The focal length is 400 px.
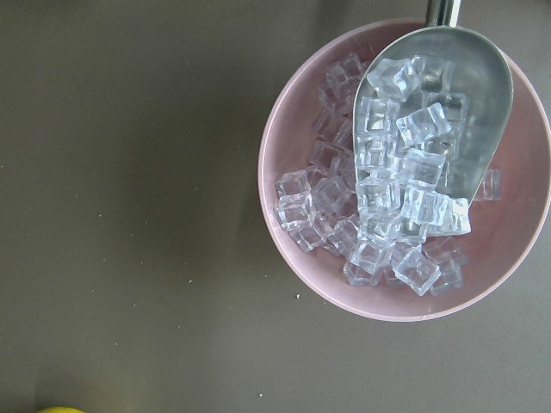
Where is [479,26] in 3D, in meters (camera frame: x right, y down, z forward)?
(0.181, -0.160, 0.354)

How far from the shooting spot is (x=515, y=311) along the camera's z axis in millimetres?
378

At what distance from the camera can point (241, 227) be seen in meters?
0.36

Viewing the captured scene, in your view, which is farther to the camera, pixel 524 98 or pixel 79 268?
pixel 79 268

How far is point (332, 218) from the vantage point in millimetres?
304

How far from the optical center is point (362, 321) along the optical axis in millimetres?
370

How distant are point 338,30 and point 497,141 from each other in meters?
0.17

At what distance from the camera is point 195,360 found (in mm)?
364

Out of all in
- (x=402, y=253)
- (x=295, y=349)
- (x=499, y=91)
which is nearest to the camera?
(x=499, y=91)

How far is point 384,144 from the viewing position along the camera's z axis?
0.868 ft

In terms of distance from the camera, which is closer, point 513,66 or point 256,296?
point 513,66

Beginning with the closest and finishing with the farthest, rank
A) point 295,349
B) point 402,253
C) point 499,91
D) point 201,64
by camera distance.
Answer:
point 499,91 < point 402,253 < point 201,64 < point 295,349

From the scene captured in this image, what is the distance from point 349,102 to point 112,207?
0.22m

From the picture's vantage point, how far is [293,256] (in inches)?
10.82

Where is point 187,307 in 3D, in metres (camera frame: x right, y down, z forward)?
(-0.081, 0.093, 0.360)

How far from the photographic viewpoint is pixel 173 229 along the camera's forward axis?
35.3 cm

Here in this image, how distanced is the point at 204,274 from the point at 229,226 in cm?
4.9

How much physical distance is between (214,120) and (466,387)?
0.34 m

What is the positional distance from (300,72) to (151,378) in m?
0.30

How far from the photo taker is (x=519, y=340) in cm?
38.0

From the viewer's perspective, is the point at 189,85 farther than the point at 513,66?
Yes

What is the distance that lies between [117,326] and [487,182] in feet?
1.10

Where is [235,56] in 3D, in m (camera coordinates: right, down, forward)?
(-0.035, -0.128, 0.343)
